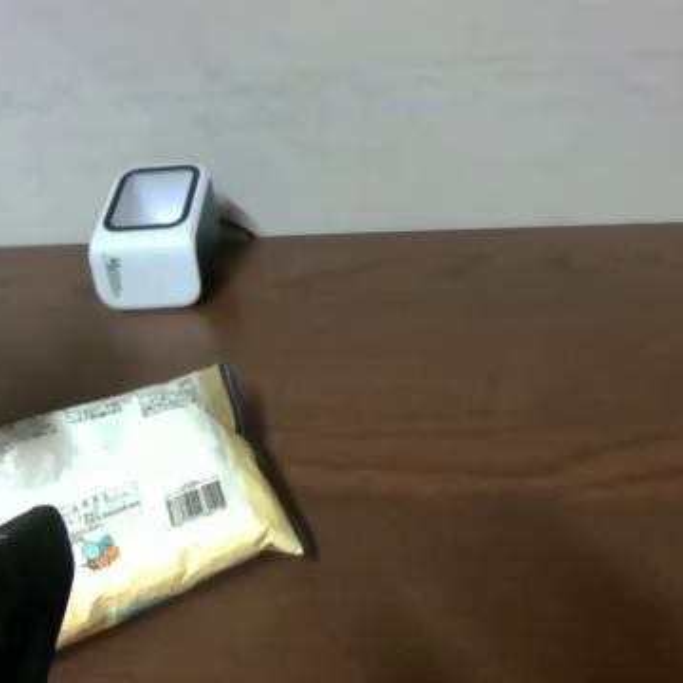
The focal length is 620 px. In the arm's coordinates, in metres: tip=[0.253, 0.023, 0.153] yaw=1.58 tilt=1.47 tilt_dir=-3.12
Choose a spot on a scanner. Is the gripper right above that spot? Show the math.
Scanner: at (154, 238)
Spot straight below the gripper: below the picture
Gap right in the picture ≈ -0.180 m
Gap up in the picture ≈ 0.381 m
Picture right, in the arm's axes = (cos(yaw), sin(yaw)) = (cos(1.58), sin(1.58)) = (-0.009, 1.000)
Picture up, in the arm's axes = (-sin(yaw), cos(yaw)) = (-1.000, -0.009)
Move = gap right · picture right + gap up · picture up = -0.180 · (-0.009, 1.000) + 0.381 · (-1.000, -0.009) = (-0.379, -0.183) m
New position = tip + move = (0.253, 0.023) + (-0.379, -0.183) = (-0.126, -0.160) m
Distance to move = √((-0.379)² + (-0.183)²) = 0.421 m
Lined up (within 0.02 m)? 0.421 ≥ 0.02, so no
